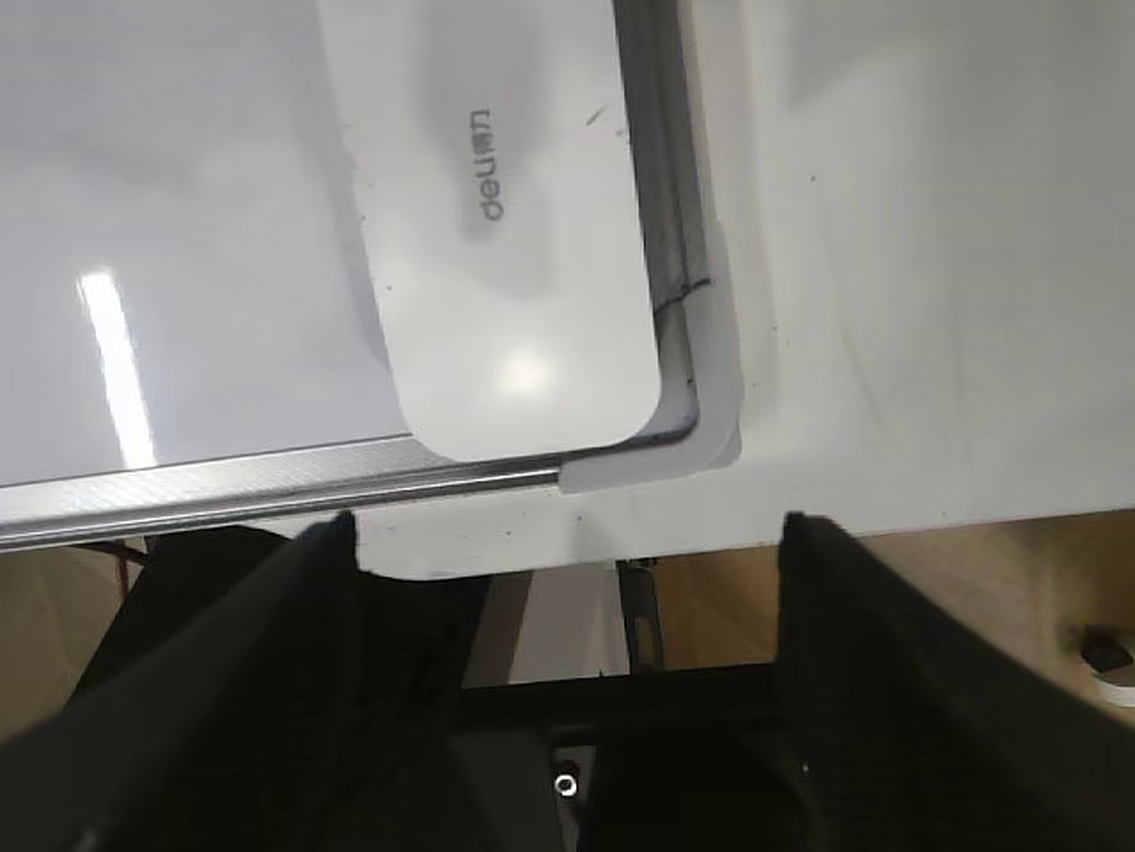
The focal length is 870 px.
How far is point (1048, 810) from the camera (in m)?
0.062
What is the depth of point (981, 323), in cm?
22.6
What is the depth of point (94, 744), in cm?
6.9
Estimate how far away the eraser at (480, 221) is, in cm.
18.8
